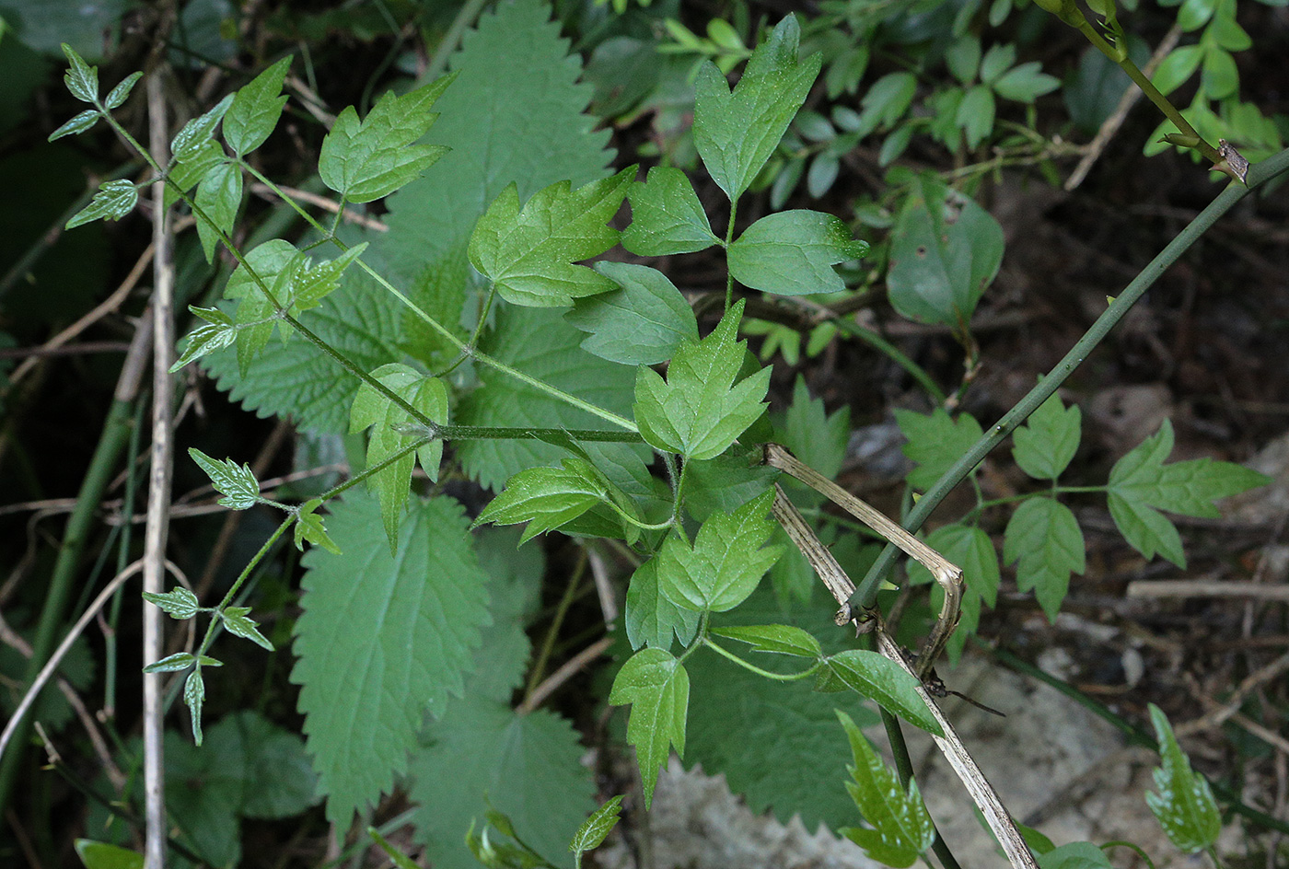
Query: Need the green leaflet at pixel 382,643's length.
Result: around 9.0 centimetres
Query: The green leaflet at pixel 382,643 is how far from the camera?
Result: The depth is 28.9 centimetres.
Query: Please work out how wide the green leaflet at pixel 382,643 is.
Result: About 4.8 centimetres.
